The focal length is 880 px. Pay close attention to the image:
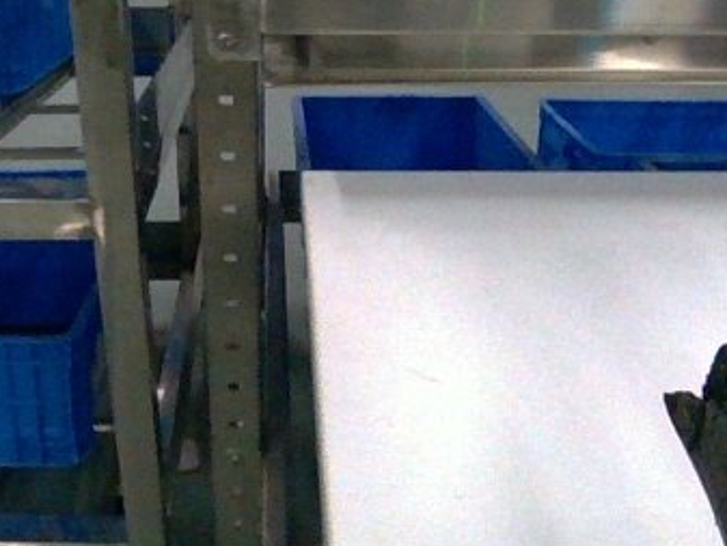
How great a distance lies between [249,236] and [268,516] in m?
0.277

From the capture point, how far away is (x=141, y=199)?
0.717m

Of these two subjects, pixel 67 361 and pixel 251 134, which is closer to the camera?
pixel 251 134

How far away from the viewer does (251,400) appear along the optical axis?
84.9 centimetres

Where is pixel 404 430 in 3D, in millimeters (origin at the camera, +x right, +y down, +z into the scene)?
(18, 71, 411)

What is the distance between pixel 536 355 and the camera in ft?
1.516

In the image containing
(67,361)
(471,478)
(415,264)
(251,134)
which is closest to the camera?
(471,478)

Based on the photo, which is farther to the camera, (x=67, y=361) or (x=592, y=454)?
(x=67, y=361)

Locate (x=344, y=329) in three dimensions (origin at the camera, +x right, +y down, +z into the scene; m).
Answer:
(-0.011, 0.029, 0.466)

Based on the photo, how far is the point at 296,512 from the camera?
2.845 feet

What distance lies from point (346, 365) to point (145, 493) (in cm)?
49.5

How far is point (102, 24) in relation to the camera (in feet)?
1.951

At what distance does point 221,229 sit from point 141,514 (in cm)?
32.9

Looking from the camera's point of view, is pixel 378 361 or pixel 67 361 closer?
pixel 378 361

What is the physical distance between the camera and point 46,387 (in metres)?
0.932

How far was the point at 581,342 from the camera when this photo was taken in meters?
0.473

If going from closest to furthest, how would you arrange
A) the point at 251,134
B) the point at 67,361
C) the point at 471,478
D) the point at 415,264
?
the point at 471,478 < the point at 415,264 < the point at 251,134 < the point at 67,361

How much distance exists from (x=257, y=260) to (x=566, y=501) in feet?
1.379

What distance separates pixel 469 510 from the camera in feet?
1.233

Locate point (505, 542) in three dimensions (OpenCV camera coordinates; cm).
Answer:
(5.5, 10.6, 36.4)

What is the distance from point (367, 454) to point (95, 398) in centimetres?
70.0

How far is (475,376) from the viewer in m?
0.444

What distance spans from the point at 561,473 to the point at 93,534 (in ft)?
2.184
